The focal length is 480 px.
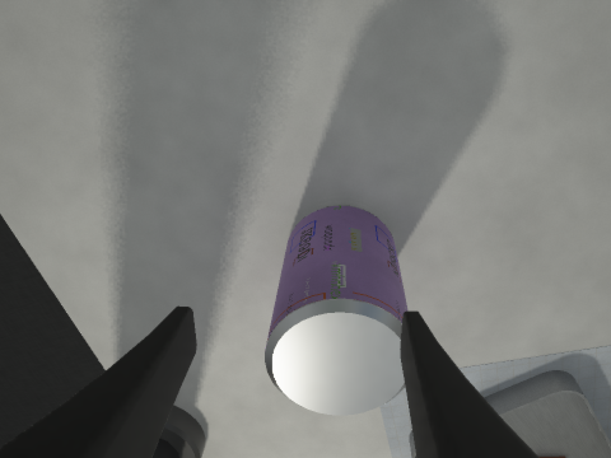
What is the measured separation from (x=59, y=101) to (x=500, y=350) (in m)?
0.345

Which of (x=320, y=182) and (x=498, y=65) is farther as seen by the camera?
(x=320, y=182)

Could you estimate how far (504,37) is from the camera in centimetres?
25.8

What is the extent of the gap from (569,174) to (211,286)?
251 millimetres

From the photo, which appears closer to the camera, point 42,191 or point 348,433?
point 42,191

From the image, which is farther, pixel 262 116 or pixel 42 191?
pixel 42 191

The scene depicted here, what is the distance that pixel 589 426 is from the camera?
387 millimetres

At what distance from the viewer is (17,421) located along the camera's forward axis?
5.601 feet

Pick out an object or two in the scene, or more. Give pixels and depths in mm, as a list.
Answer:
- can [337, 314]: 217 mm

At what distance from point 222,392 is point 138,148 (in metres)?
0.208

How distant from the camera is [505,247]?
31.9 cm

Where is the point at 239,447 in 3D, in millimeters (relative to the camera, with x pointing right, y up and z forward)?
(-57, -192, 428)

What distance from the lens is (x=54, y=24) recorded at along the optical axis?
0.274m

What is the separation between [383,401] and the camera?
0.241 meters

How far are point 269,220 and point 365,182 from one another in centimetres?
6.9

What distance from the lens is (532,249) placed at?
1.043 feet

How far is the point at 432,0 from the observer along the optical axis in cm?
25.3

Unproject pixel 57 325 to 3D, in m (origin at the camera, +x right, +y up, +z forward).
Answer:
(-0.736, -0.287, 1.496)
